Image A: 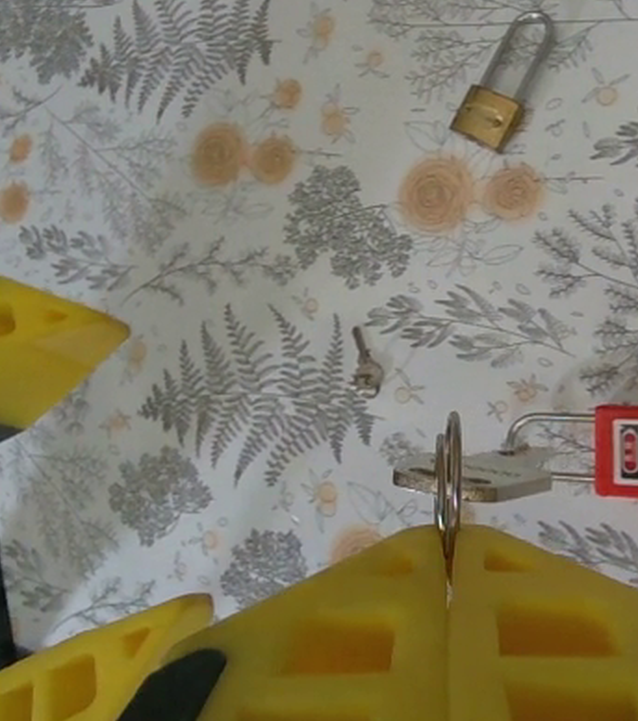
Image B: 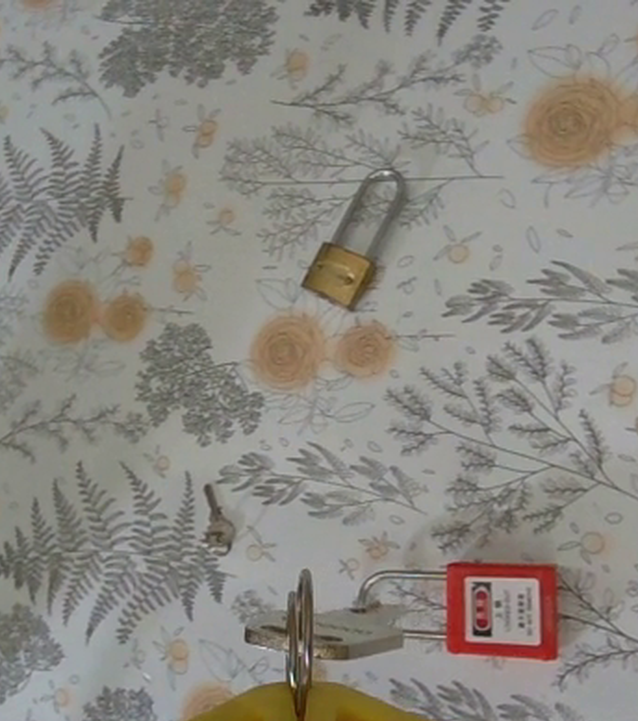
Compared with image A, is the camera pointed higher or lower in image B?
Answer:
higher
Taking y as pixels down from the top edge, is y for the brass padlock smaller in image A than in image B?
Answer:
yes
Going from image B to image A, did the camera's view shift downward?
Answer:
yes
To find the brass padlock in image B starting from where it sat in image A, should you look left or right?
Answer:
left
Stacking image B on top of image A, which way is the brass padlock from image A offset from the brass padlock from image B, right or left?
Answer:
right
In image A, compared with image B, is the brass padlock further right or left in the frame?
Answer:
right
